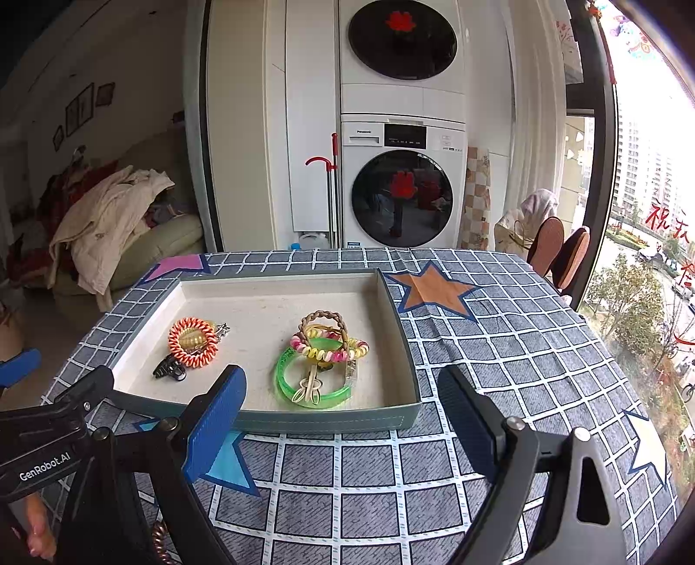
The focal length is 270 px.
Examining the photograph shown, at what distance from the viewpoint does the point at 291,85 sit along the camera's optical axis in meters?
0.969

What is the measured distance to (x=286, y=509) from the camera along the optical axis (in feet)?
0.443

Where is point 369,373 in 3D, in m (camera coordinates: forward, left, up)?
(0.241, -0.027, -0.071)

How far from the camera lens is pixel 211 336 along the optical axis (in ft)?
0.829

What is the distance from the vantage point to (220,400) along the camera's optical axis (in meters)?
0.083

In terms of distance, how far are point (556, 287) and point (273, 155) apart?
4.006ft

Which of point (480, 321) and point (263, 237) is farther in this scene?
point (263, 237)

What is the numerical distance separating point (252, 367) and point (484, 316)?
284 millimetres

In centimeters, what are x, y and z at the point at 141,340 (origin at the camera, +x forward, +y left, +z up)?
(24.8, 23.2, -5.0)

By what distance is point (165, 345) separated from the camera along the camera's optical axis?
0.270 metres

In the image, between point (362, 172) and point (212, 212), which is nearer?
point (212, 212)

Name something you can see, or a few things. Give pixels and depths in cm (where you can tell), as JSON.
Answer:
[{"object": "pink-and-yellow coil tie", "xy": [336, 355]}, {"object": "washing machine", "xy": [404, 182], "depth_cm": 114.9}, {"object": "green bangle", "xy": [287, 378]}, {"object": "braided brown hair tie", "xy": [324, 324]}]

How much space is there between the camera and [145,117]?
1393 mm

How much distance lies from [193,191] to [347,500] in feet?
4.266

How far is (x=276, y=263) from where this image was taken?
450 millimetres

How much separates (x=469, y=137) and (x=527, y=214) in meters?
0.594

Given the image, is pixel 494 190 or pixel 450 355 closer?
pixel 450 355

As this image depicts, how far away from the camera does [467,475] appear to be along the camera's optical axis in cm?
14.7
